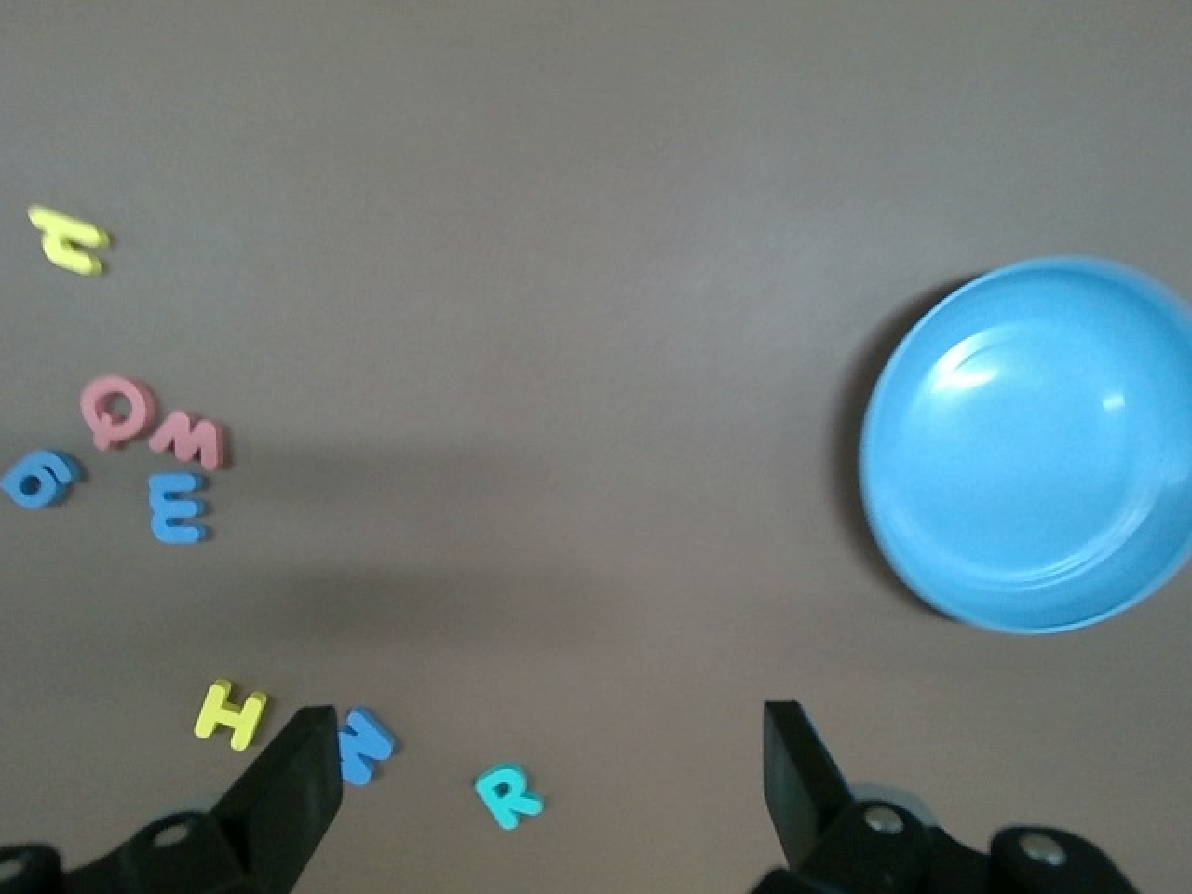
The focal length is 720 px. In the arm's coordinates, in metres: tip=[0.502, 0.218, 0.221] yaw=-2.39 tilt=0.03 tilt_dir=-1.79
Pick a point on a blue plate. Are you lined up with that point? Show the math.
Blue plate: pixel (1029, 433)
Spot straight below the gripper: (565, 519)
Error right in the picture ≈ 0.252 m
Error up in the picture ≈ 0.044 m
Picture right, in the arm's axes = (cos(yaw), sin(yaw)) = (cos(-2.39), sin(-2.39)) = (-0.731, -0.683)
Picture up, in the arm's axes = (-sin(yaw), cos(yaw)) = (0.683, -0.731)
Move = error right * picture right + error up * picture up = 0.252 * (-0.731, -0.683) + 0.044 * (0.683, -0.731) = (-0.154, -0.204) m
Target = tip + move = (0.502, 0.218) + (-0.154, -0.204) = (0.348, 0.014) m
Distance to move = sqrt((-0.154)^2 + (-0.204)^2) = 0.256 m
Lined up (within 0.02 m)? 0.256 >= 0.02, so no
